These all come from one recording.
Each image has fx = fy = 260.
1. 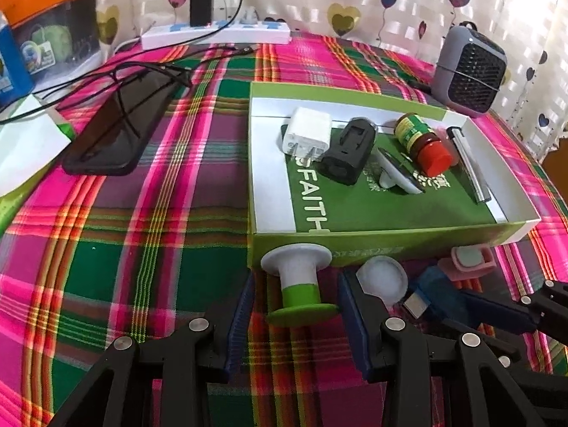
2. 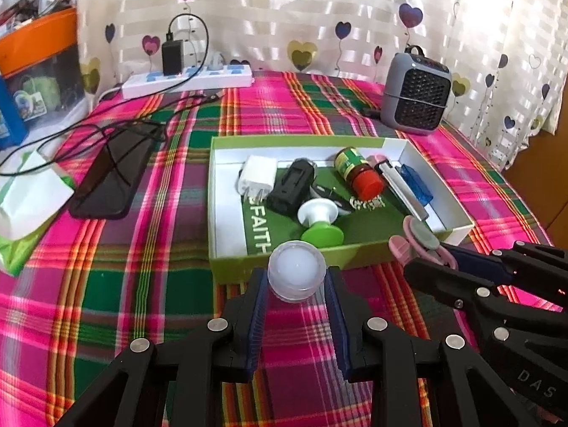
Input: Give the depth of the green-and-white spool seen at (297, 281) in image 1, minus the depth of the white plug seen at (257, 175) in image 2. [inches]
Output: -5.2
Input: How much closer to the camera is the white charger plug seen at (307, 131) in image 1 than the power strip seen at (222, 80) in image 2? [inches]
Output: 9.6
